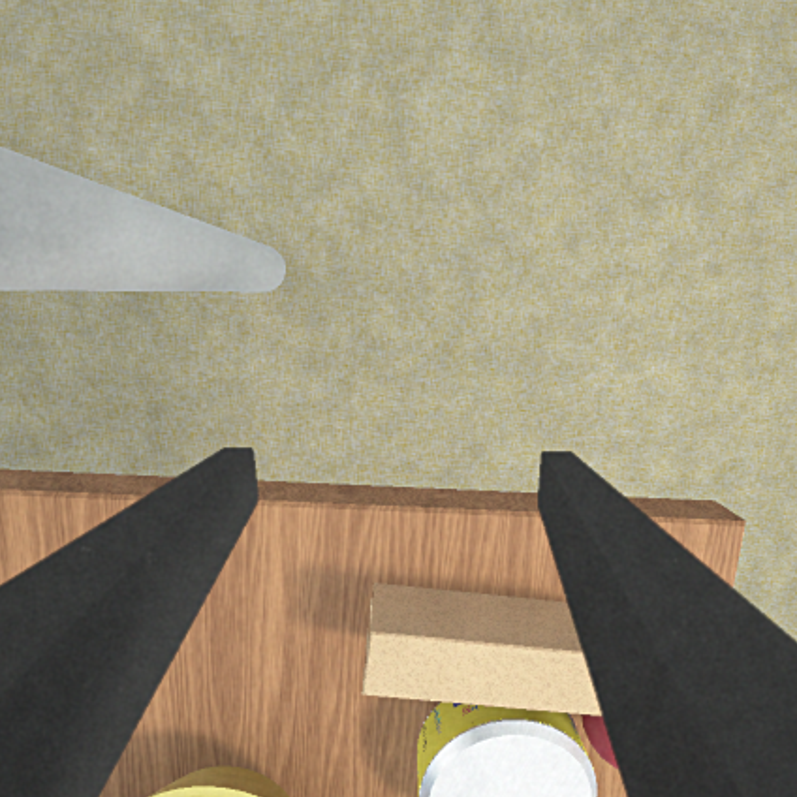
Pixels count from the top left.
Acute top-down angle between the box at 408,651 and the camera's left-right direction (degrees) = 7
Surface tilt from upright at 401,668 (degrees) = 90
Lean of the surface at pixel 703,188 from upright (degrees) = 90
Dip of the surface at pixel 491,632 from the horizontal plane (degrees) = 90
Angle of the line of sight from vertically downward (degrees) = 11
